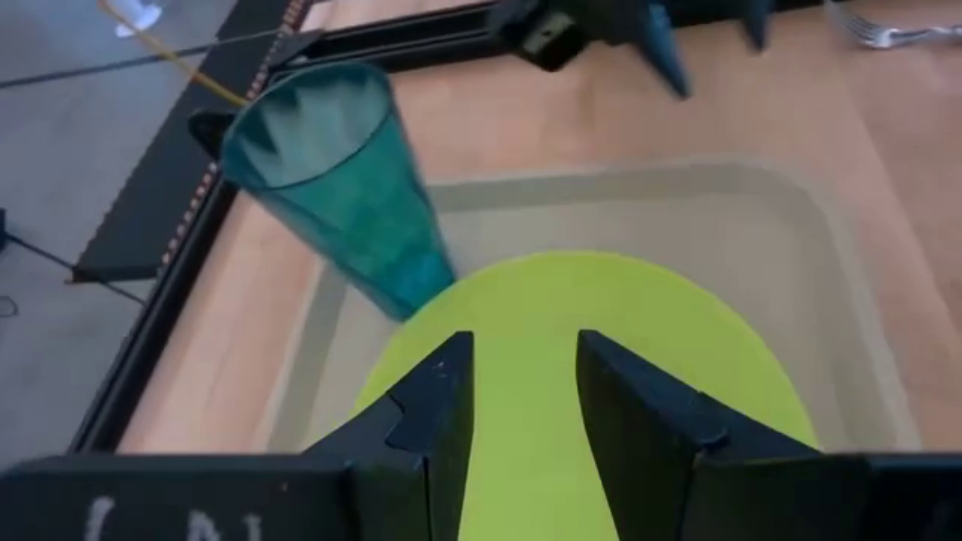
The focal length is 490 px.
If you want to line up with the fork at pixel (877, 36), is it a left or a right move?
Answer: Right.
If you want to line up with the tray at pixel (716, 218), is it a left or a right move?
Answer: Right.
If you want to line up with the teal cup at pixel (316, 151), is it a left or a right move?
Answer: Left.
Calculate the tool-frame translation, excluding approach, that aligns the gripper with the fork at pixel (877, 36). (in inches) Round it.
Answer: Right: 12in; up: 4in.
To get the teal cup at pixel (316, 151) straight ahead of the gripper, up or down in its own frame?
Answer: Up.
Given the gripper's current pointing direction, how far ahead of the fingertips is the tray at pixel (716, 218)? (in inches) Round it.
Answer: About 9in.
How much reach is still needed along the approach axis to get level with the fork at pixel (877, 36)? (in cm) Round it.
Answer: About 32cm.
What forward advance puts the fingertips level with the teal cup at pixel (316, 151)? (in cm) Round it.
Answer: About 19cm.
